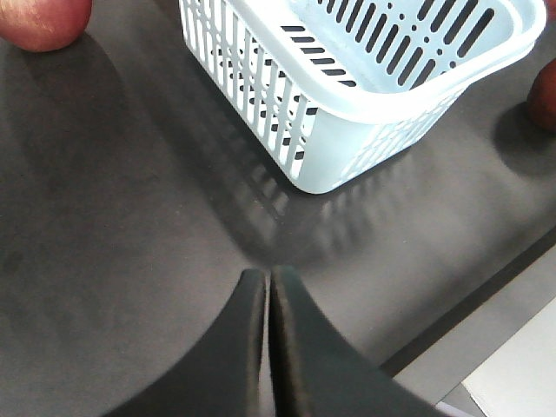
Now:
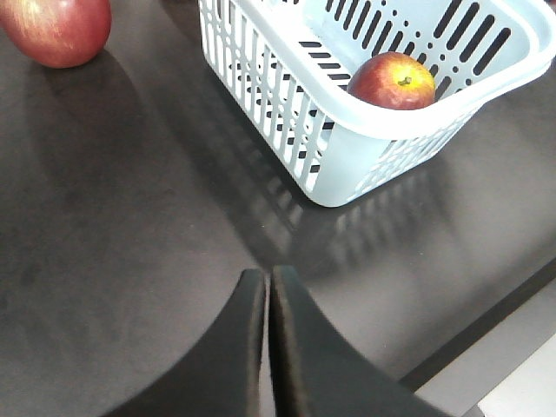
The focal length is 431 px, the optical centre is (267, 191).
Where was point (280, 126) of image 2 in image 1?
[263, 112]
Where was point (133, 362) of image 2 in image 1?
[119, 349]
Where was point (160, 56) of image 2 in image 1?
[142, 40]
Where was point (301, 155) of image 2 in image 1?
[285, 142]
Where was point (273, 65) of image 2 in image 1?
[255, 50]
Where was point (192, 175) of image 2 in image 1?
[177, 161]
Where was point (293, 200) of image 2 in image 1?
[278, 187]
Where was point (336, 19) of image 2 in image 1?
[319, 2]
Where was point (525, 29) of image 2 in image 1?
[508, 9]
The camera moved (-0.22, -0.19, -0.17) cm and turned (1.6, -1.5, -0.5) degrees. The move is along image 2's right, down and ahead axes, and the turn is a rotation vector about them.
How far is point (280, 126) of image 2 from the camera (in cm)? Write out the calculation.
Match in image 1: (263, 112)
Lens distortion: small
Corrected for the turn = (263, 112) rotated by (-1.6, 1.5, 0.5) degrees = (275, 124)
Disparity in x = 275 − 280 = -5 px, too small to triangulate
Estimated depth ≈ 37.0 cm
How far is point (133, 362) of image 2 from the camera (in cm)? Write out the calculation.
Match in image 1: (119, 349)
Lens distortion: small
Corrected for the turn = (119, 349) rotated by (-1.6, 1.5, 0.5) degrees = (129, 360)
Disparity in x = 129 − 133 = -4 px, too small to triangulate
Estimated depth ≈ 28.4 cm
